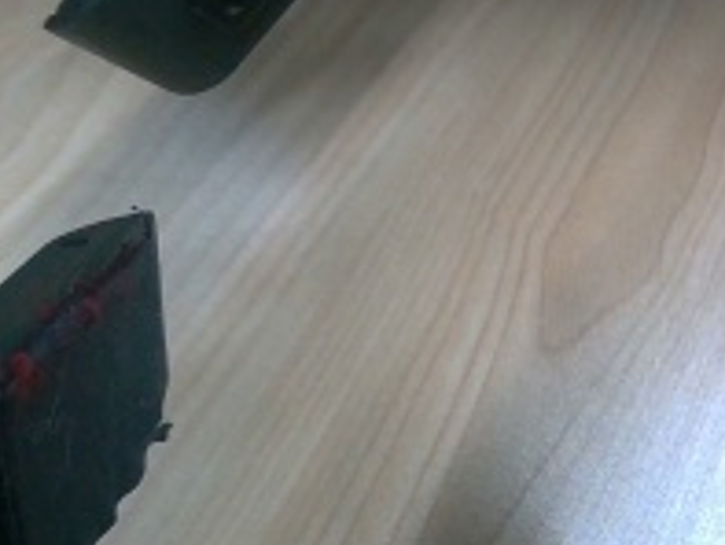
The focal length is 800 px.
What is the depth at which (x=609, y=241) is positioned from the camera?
6.64 inches

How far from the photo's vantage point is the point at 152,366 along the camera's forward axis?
95 mm

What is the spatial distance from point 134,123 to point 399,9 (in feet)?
0.235

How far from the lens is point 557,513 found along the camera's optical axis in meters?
0.141

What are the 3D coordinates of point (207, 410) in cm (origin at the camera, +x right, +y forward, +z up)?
(-2.8, 14.7, -2.5)

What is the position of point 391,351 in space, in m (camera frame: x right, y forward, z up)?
(0.006, 0.154, -0.015)

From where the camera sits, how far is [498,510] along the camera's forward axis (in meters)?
0.141

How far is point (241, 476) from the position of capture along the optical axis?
141 mm

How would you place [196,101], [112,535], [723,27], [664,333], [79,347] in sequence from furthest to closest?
[723,27]
[196,101]
[664,333]
[112,535]
[79,347]

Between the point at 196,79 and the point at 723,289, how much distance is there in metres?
0.115

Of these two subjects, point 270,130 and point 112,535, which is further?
point 270,130

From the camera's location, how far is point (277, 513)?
0.455 ft

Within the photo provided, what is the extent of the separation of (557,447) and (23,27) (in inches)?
5.99

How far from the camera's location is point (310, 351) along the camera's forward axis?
153 millimetres

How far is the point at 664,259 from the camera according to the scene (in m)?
0.167

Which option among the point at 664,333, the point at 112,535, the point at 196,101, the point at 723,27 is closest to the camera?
the point at 112,535

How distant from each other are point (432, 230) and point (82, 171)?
0.075m

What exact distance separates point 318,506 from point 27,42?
12.6 cm

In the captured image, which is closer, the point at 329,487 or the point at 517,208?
the point at 329,487

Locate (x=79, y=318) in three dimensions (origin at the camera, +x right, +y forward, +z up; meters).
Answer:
(-0.027, 0.077, -0.004)

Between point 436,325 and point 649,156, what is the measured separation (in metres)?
0.067

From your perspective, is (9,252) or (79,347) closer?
(79,347)

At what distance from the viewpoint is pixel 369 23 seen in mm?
196
